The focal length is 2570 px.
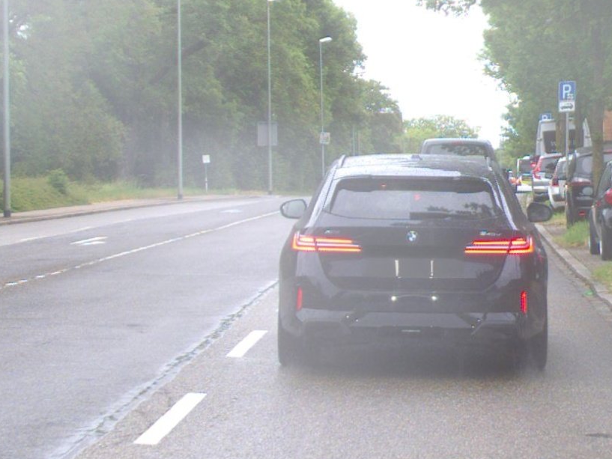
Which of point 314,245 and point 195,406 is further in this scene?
point 314,245

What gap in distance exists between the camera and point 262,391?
16.7 m

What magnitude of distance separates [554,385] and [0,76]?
53.5m

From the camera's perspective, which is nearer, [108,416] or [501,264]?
[108,416]

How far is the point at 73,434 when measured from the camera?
540 inches

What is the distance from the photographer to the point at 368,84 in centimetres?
1685

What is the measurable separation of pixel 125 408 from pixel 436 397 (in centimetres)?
232

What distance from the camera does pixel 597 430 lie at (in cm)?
1437

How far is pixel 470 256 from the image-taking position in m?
16.9

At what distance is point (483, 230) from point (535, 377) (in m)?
1.02

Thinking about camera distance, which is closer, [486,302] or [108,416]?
[108,416]

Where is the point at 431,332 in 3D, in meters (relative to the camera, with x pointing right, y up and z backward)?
(0.82, -0.67, -16.80)

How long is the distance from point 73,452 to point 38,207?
62.7 m

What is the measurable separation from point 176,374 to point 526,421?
321cm

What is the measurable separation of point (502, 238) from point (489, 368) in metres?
1.85

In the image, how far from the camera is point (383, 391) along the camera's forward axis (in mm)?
16774

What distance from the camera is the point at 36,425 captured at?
1442cm

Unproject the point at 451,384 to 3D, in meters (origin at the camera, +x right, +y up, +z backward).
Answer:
(0.95, -1.01, -16.86)

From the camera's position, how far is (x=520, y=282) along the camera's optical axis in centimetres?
1682

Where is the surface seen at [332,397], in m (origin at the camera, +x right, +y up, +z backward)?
(0.17, -1.05, -16.24)

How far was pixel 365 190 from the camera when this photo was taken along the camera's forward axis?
17.0 meters
